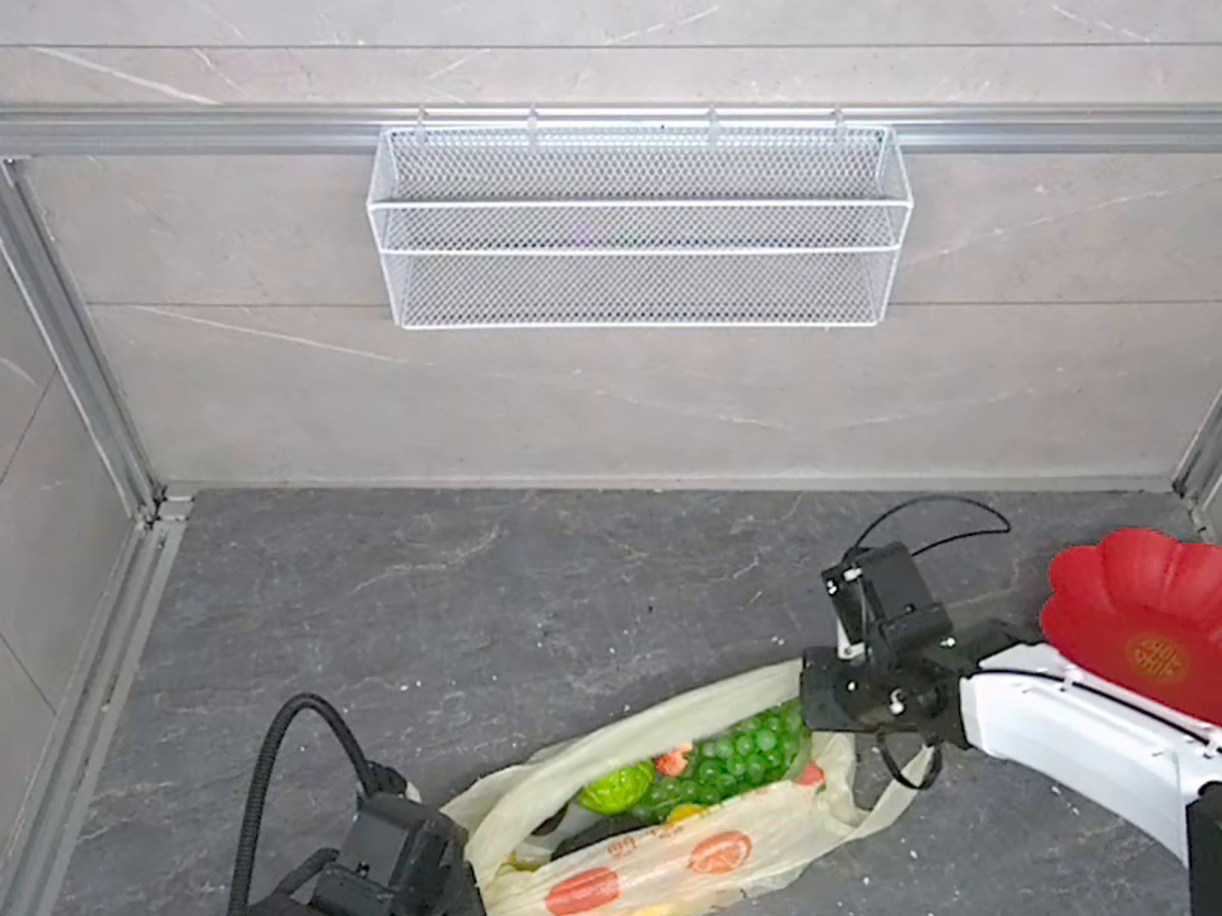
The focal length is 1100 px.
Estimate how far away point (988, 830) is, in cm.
97.3
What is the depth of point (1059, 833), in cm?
97.2
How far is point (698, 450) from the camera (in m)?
1.23
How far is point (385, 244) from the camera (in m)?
0.90
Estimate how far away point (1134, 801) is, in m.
0.57
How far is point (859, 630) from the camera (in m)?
0.76
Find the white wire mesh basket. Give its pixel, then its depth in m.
(506, 241), 0.901 m
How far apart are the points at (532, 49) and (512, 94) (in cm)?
4.2
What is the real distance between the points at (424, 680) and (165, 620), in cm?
28.6
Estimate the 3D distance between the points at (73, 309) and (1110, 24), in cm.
95.9
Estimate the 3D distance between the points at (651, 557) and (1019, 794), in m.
0.43
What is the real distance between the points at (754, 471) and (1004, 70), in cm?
48.6
